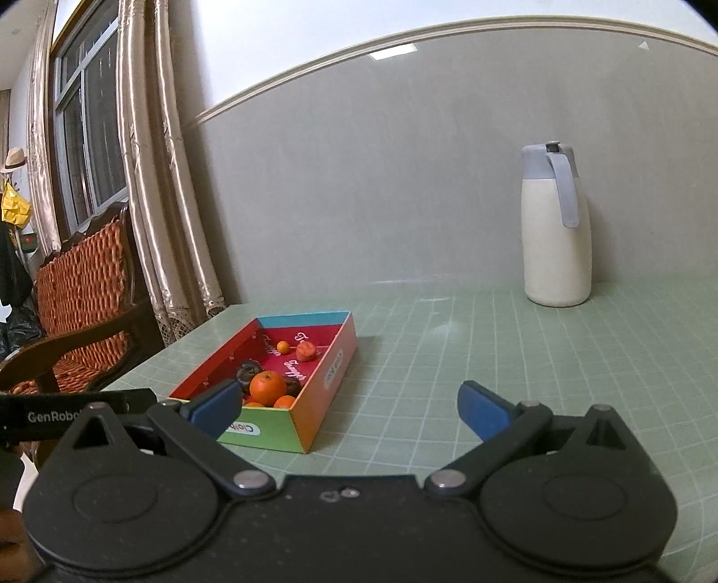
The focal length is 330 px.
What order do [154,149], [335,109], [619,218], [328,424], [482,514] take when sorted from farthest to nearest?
[154,149], [335,109], [619,218], [328,424], [482,514]

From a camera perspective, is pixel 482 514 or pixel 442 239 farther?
pixel 442 239

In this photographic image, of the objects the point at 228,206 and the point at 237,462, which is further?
the point at 228,206

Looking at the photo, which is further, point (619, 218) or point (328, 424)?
point (619, 218)

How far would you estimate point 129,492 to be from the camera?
4.4cm

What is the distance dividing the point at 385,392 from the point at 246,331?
0.788 feet

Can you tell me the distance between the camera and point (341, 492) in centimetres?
5.4

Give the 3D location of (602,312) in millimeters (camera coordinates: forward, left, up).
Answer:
(412, -393, -13)

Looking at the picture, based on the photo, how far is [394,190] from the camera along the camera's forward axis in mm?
635

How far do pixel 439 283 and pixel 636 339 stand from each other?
1.339ft

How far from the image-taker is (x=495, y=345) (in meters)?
0.415

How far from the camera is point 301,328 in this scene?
511 mm

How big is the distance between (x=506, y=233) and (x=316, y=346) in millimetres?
409

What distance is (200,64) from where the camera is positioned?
701 mm

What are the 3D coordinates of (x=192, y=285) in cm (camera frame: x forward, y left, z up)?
(83.7, 43.2, 5.3)

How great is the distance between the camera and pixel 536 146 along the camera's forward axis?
40.7 centimetres

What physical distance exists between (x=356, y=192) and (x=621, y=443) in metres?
0.670

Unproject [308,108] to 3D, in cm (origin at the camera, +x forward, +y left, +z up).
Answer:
(63.6, 9.2, 42.9)

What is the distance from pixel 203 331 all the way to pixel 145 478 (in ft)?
2.284

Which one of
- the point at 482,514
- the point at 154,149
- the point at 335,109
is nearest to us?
the point at 482,514

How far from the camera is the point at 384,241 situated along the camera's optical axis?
68.2 centimetres

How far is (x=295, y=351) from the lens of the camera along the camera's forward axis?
1.680 ft

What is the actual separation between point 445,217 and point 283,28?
23.92 inches
